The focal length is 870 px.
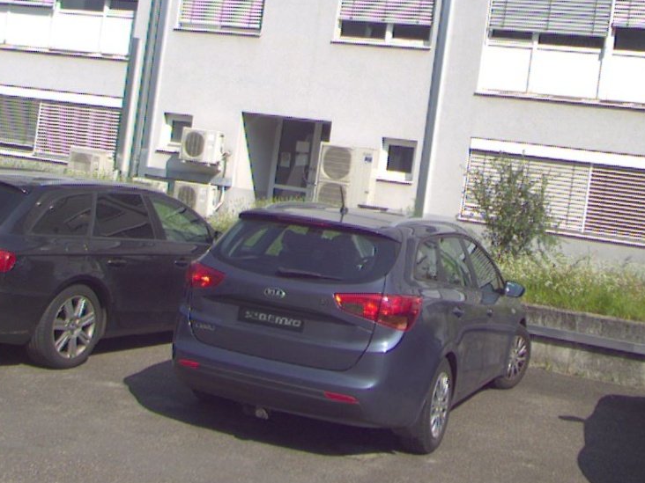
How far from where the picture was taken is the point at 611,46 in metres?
14.5

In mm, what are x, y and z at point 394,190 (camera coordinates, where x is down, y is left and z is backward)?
(-902, -1328, -15798)

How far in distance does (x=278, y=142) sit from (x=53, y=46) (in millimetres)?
5274

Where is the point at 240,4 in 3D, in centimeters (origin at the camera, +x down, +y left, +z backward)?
(-450, 160, -1709)

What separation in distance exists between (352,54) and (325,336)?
11.7m

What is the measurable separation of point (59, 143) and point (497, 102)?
931 cm

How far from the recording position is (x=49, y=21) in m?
18.9

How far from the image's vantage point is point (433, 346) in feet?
17.4

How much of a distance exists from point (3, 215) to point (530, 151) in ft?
34.6

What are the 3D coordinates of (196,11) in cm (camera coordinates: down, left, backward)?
(-445, 252, -1747)

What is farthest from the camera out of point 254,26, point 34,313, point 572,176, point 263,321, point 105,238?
point 254,26

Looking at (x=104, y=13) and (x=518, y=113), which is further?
(x=104, y=13)

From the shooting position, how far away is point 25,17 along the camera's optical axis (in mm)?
19106

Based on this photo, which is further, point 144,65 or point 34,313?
point 144,65

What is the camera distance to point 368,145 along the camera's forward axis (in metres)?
16.0

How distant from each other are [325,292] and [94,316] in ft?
8.31

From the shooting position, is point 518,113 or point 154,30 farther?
point 154,30

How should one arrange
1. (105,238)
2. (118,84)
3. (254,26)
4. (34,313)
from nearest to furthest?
(34,313) < (105,238) < (254,26) < (118,84)

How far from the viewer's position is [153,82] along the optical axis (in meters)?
17.7

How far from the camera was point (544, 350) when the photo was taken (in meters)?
9.48

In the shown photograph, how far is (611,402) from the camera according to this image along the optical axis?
318 inches

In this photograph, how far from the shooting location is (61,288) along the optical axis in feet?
21.3

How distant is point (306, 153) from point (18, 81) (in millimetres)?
6479
